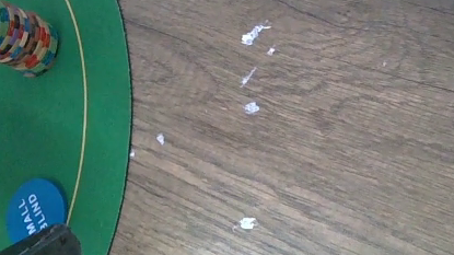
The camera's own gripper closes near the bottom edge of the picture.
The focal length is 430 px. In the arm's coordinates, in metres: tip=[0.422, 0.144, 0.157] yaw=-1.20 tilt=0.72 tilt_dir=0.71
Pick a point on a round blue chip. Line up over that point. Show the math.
Round blue chip: at (37, 206)
Where the gripper would land: (357, 221)
Offset right in the picture ≈ -0.211 m
Offset up in the picture ≈ 0.007 m
Picture right, in the arm's axes = (cos(yaw), sin(yaw)) = (cos(-1.20), sin(-1.20)) = (0.362, -0.932)
Picture up, in the arm's axes = (-sin(yaw), cos(yaw)) = (0.932, 0.362)
Move = offset right × picture right + offset up × picture up = -0.211 × (0.362, -0.932) + 0.007 × (0.932, 0.362) = (-0.070, 0.199) m
New position = tip + move = (0.422, 0.144) + (-0.070, 0.199) = (0.352, 0.343) m
Distance to move = √((-0.070)² + 0.199²) = 0.211 m
Lined up before moving (within 0.02 m)? 0.211 ≥ 0.02, so no
